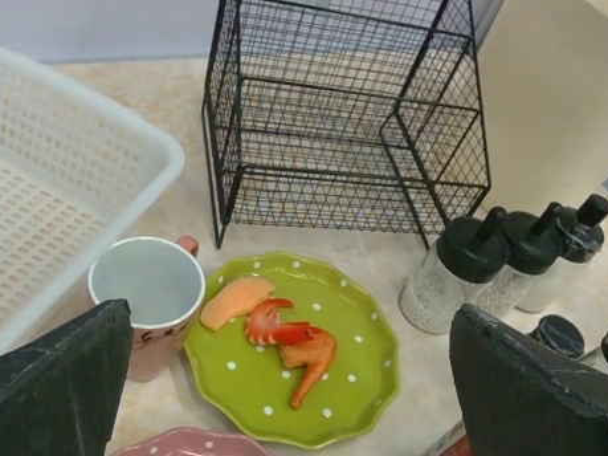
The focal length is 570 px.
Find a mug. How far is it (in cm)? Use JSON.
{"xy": [149, 273], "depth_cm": 44.9}
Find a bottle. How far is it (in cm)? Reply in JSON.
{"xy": [578, 223], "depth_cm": 55.5}
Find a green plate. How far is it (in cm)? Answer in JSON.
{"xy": [245, 383], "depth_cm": 47.8}
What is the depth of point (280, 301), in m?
0.515
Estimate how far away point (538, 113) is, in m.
0.621
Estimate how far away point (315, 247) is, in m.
0.612
